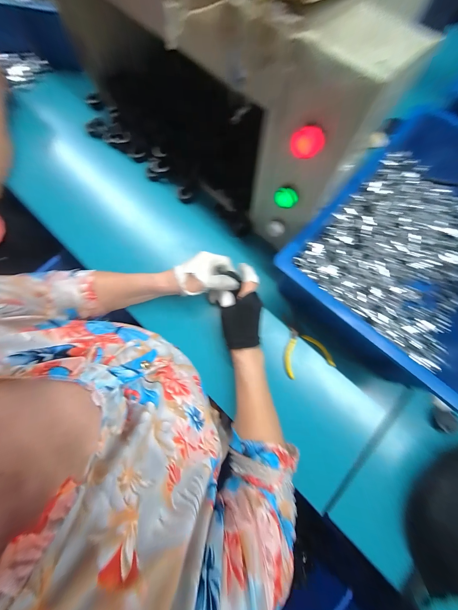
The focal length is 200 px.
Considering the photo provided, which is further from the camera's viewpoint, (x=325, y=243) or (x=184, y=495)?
(x=325, y=243)

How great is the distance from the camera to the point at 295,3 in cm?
16.3

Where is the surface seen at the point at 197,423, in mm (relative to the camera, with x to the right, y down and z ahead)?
(-41, 150, 257)

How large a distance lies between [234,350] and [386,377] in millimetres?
270

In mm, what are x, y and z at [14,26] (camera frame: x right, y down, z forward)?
(-518, -669, 491)

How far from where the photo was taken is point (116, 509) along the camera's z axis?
0.449 ft

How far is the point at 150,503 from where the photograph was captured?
0.15 meters

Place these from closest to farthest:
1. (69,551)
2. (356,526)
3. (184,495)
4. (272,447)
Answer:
(69,551), (184,495), (272,447), (356,526)

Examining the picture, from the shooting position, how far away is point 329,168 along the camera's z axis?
0.25 m

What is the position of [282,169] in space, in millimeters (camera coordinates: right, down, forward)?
(72, -187, 281)

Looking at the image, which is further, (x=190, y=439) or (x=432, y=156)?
(x=432, y=156)

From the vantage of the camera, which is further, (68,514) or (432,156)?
(432,156)

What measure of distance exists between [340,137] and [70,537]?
37.8 cm

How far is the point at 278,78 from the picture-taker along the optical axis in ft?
0.65

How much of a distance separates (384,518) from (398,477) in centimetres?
6.3

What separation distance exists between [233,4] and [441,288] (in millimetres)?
503

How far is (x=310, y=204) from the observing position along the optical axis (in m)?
0.30

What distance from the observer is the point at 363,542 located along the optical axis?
0.30 metres

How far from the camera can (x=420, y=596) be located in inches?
10.98

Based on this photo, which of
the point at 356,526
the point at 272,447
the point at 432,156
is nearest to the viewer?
the point at 272,447

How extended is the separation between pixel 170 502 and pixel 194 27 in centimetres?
46.8

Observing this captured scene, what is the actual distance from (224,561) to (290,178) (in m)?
0.41

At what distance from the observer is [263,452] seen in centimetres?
27.4
